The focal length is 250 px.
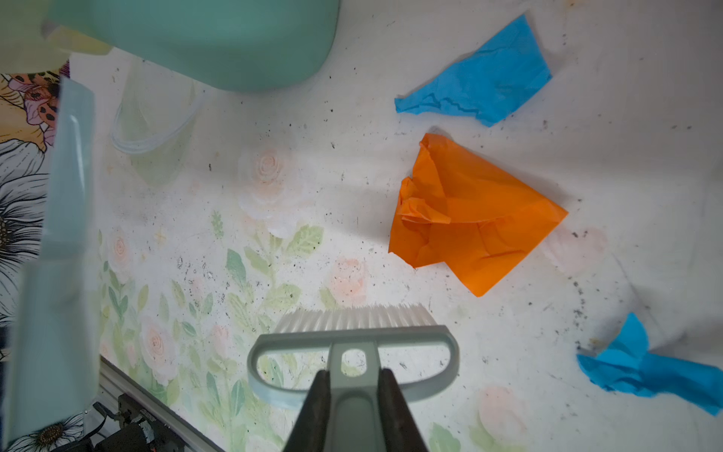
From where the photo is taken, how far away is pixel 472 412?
0.21 metres

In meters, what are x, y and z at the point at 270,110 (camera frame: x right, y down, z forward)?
(-0.092, -0.132, 0.278)

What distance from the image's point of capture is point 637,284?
158 mm

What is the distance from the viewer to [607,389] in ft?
0.53

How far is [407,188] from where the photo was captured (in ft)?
0.67

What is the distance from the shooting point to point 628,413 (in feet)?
0.54

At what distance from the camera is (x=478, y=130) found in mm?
191

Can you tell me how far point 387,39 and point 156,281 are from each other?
0.46 metres

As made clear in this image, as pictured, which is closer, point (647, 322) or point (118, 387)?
point (647, 322)

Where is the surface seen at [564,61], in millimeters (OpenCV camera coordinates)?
(137, -108, 165)

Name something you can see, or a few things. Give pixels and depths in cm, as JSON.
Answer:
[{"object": "brush", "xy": [352, 332], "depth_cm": 11.6}, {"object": "orange paper scrap", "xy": [469, 219], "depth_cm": 18.4}, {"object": "blue scrap", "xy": [481, 86], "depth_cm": 18.1}]

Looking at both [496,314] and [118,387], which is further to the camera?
[118,387]

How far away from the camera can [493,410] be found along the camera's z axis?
0.20 metres

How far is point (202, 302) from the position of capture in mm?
362

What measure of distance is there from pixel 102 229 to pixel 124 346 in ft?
0.70

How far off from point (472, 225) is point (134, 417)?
0.66 metres

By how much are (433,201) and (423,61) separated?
109mm

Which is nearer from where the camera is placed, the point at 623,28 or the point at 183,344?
the point at 623,28
